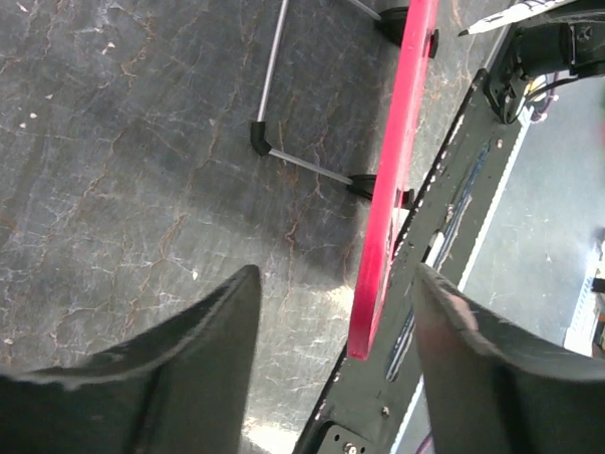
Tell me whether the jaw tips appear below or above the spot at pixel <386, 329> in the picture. above
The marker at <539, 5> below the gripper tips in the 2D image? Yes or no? no
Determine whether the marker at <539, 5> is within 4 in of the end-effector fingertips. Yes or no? no
